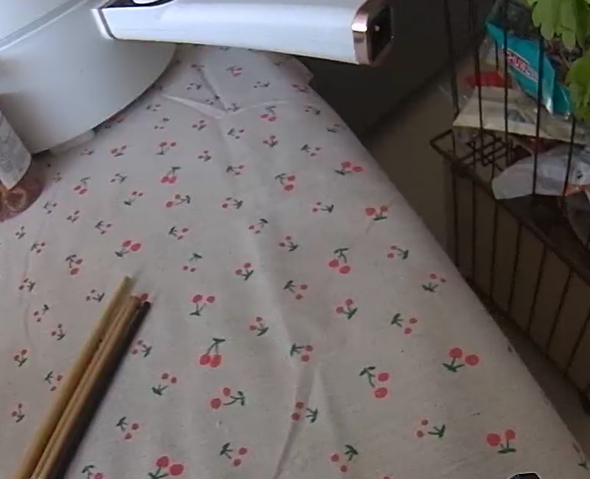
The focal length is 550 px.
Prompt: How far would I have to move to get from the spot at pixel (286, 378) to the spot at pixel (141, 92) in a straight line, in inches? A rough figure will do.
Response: approximately 12 in

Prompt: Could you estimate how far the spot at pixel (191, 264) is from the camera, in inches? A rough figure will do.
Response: approximately 13 in

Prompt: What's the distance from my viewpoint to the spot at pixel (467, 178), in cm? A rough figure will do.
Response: approximately 49 cm

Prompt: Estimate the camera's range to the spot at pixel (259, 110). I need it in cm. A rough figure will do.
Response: approximately 42 cm

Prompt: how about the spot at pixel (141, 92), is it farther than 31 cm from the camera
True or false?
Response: true

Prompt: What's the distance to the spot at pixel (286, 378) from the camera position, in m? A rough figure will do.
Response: approximately 0.27 m

